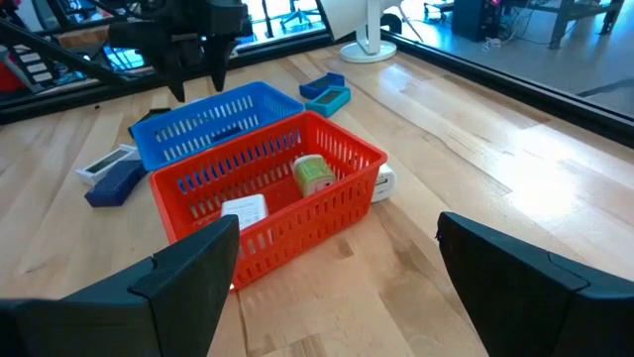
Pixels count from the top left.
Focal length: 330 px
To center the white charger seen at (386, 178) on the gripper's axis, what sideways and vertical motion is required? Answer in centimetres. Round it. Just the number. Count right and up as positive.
(+5, -4)
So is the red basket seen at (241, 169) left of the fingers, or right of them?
left
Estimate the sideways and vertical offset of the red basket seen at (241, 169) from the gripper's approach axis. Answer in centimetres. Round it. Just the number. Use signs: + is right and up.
(-8, -4)
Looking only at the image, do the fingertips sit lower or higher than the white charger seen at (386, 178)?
lower
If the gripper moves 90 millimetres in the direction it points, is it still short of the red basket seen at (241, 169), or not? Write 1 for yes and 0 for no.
1
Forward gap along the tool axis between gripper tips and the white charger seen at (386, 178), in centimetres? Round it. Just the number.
16
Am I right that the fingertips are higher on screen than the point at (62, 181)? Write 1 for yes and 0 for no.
0
